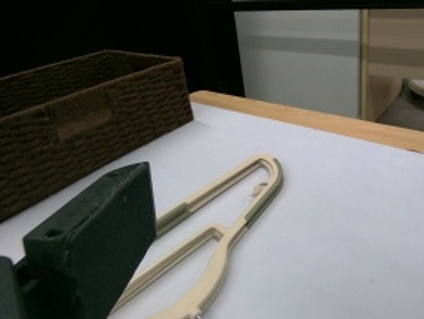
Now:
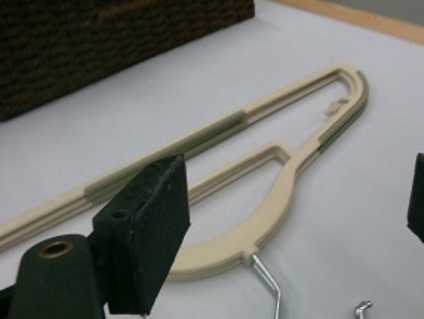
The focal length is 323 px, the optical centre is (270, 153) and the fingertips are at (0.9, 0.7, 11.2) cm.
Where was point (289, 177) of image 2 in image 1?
[224, 249]
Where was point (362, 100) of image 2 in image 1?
[278, 181]
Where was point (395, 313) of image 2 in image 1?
out of view
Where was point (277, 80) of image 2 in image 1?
[213, 173]
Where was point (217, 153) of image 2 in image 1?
[165, 240]
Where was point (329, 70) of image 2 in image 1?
[252, 160]
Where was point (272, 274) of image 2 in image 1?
out of view
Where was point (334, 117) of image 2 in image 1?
[257, 198]
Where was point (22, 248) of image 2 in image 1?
out of view
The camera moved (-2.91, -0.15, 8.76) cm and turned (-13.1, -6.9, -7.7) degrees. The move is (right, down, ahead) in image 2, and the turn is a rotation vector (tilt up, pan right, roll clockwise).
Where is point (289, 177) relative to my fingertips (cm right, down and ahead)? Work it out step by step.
Same point in image 1: (224, 249)
Lens distortion: small
With the camera's turn undone = (224, 249) rotated by (13.1, 6.9, 7.7) degrees = (257, 168)
Parallax in x = 257 - 289 = -32 px
Pixels from centre = 257 - 270 = -13 px
Depth = (focal length * move right - pixels from centre * move ahead) / parallax = (323 * (-2.91) - (-13) * 8.76) / (-32) = (-939.93 - (-113.88)) / (-32) = -826.05 / (-32) = 25.8 cm
Right of the camera = (x - centre x) * depth / focal length = (289 - 270) * 25.8 / 323 = 1.5 cm
Down from the camera = (y - centre y) * depth / focal length = (177 - 153) * 25.8 / 323 = 1.9 cm
Offset = (right, down, depth) - fingertips = (1.5, 1.9, 25.8) - (0.9, 0.7, 11.2) = (0.6, 1.2, 14.6) cm
Between the fingers? no
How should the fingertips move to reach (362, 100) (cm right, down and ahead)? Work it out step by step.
Same point in image 1: (278, 181)
Lens distortion: small
With the camera's turn undone = (278, 181) rotated by (13.1, 6.9, 7.7) degrees = (319, 110)
Parallax in x = 319 - 362 = -43 px
Pixels from centre = 319 - 270 = 49 px
Depth = (focal length * move right - pixels from centre * move ahead) / parallax = (323 * (-2.91) - 49 * 8.76) / (-43) = (-939.93 - 429.24) / (-43) = -1369.17 / (-43) = 31.8 cm
Right of the camera = (x - centre x) * depth / focal length = (362 - 270) * 31.8 / 323 = 9.1 cm
Down from the camera = (y - centre y) * depth / focal length = (100 - 153) * 31.8 / 323 = -5.2 cm
Offset = (right, down, depth) - fingertips = (9.1, -5.2, 31.8) - (0.9, 0.7, 11.2) = (8.2, -5.9, 20.6) cm
Between the fingers? no
